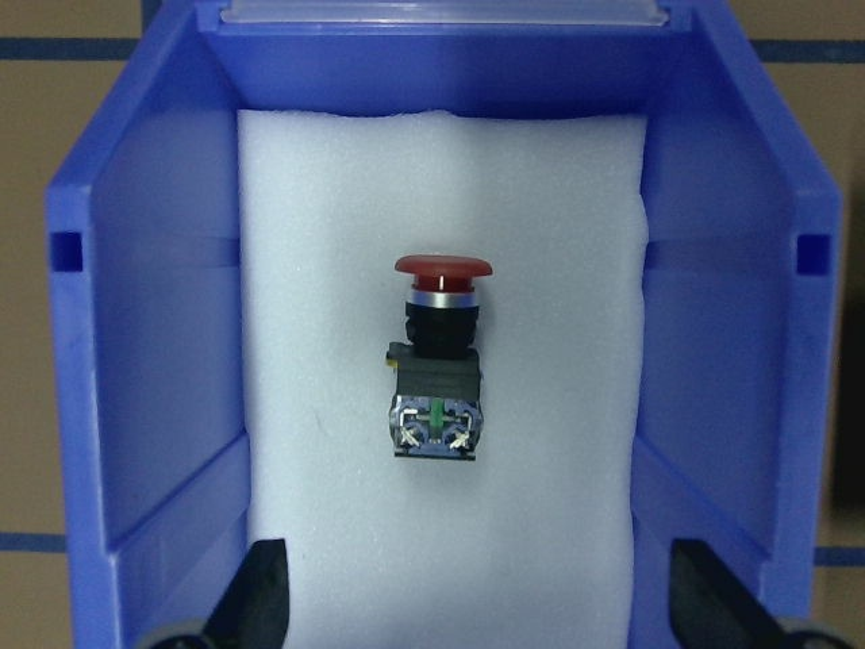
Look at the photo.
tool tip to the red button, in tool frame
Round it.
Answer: left: 1 centimetre, up: 7 centimetres, forward: 8 centimetres
